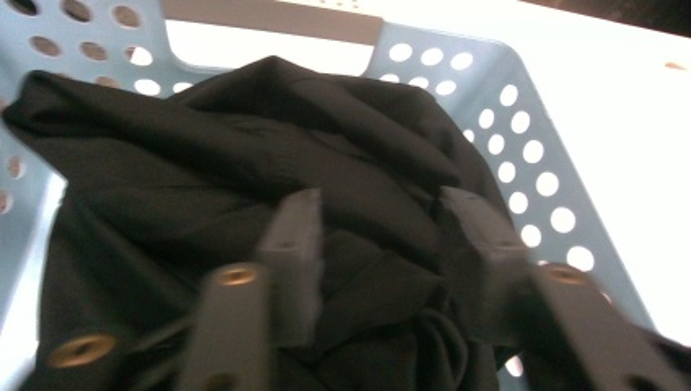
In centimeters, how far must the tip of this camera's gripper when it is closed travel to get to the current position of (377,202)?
0.5

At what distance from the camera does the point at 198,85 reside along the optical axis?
0.414ft

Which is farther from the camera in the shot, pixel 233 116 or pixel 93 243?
pixel 233 116

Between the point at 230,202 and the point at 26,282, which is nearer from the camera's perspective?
the point at 230,202

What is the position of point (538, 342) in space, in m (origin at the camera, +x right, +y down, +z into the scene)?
(0.033, 0.025, 0.061)

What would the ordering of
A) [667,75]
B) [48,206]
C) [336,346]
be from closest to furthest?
[336,346]
[48,206]
[667,75]

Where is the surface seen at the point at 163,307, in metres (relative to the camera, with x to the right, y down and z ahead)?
(-0.050, 0.031, 0.096)

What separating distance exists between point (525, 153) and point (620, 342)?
0.106 metres

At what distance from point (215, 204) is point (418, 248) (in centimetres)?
6.2

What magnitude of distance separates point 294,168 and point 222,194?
23 millimetres

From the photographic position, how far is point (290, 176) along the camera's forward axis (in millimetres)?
109

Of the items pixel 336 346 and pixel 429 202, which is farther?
pixel 429 202

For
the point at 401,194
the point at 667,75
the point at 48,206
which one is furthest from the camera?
the point at 667,75

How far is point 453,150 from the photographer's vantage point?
0.487ft

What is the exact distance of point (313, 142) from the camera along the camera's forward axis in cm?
12.1

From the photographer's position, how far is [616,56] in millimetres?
344

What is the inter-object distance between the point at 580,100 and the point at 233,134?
30.0 centimetres

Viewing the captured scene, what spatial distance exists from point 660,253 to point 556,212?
175 millimetres

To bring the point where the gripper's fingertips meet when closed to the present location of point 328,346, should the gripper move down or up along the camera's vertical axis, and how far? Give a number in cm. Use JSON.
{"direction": "down", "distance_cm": 3.3}

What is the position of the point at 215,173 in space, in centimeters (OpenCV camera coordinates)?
(-4.1, -0.7, 11.0)

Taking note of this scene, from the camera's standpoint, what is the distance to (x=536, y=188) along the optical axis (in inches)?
5.43

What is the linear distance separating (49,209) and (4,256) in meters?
0.027

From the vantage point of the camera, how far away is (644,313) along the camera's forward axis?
88mm

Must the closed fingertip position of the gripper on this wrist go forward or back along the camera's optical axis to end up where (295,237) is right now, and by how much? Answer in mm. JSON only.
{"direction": "back", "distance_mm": 41}

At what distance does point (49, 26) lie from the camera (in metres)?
0.122

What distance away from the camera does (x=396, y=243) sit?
0.108 metres

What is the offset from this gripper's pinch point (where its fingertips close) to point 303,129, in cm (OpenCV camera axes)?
(-2.4, -3.1, 1.3)
